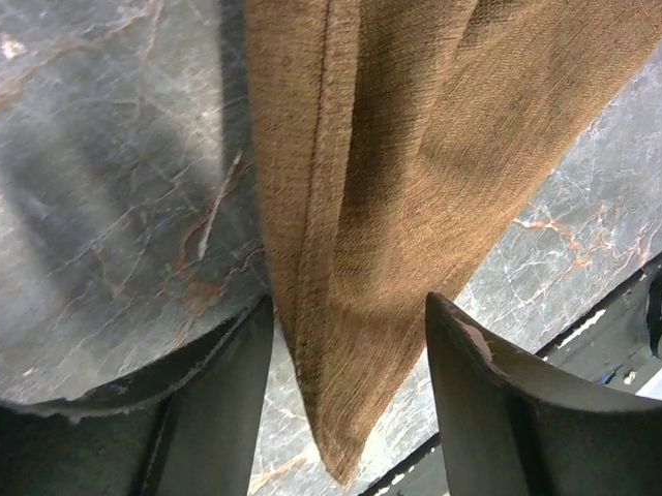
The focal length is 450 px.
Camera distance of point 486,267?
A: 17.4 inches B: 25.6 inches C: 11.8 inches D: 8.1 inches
D
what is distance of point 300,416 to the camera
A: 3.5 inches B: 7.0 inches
B
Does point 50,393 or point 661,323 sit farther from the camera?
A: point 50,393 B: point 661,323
B
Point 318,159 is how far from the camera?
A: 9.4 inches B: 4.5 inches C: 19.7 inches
B
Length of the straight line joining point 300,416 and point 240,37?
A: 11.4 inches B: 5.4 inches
B
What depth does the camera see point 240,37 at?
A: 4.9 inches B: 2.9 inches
A
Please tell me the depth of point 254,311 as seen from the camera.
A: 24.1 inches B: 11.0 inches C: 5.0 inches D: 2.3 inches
C
